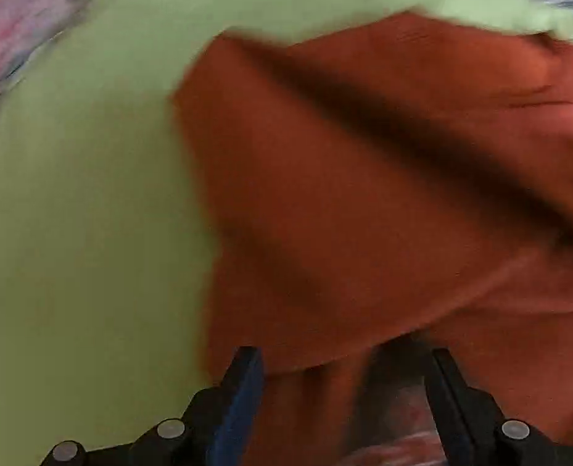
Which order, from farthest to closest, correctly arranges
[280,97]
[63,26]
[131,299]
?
1. [63,26]
2. [280,97]
3. [131,299]

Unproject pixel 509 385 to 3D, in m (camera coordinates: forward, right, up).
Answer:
(0.150, 0.106, -0.074)

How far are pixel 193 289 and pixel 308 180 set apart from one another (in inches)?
3.18

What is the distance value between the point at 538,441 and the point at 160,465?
0.259ft

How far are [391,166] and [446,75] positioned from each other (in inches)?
4.90

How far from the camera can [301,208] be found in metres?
0.18

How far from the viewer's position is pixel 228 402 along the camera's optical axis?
86mm

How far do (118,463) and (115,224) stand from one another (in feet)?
0.56

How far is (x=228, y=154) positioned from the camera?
0.21 meters

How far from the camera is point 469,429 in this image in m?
0.07

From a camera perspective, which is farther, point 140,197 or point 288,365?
point 140,197

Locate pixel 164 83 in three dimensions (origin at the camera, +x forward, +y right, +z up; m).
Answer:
(0.273, -0.098, 0.117)

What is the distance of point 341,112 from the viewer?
0.696ft

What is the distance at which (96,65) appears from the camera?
11.34 inches

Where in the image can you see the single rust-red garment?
[412,187]

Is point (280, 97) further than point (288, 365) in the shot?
Yes

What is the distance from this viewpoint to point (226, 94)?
0.740ft

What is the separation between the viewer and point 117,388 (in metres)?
0.17
